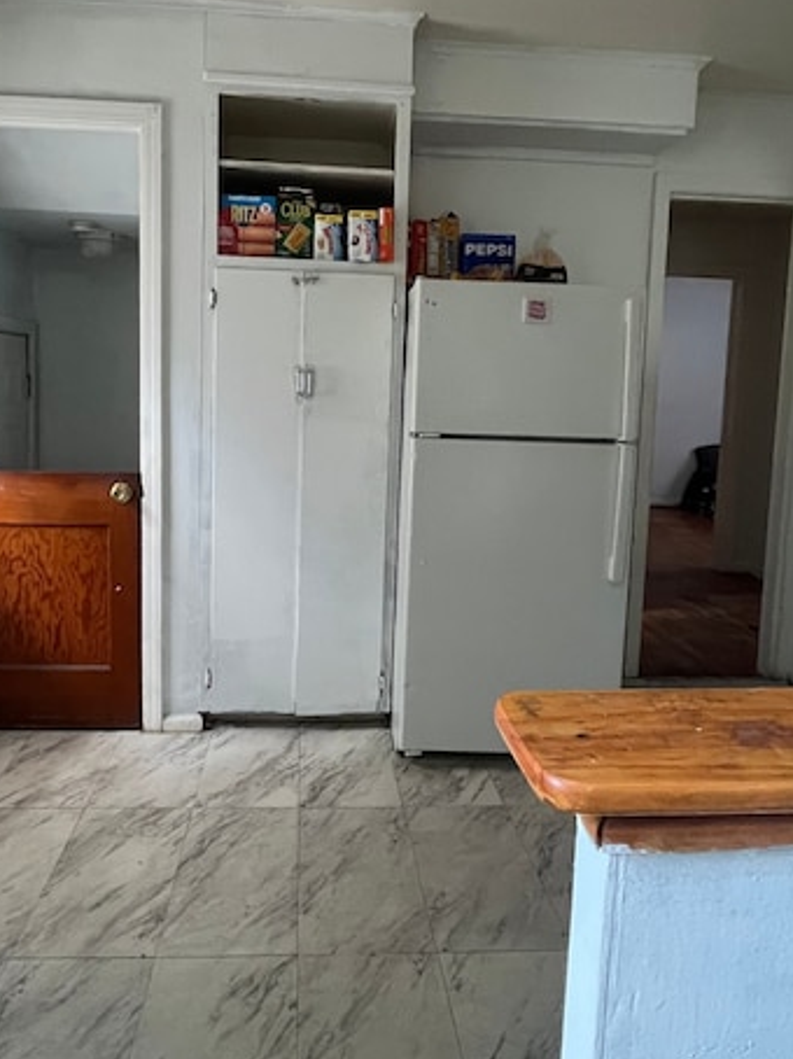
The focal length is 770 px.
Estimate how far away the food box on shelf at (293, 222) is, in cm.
257.0
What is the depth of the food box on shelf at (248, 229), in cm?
255.1
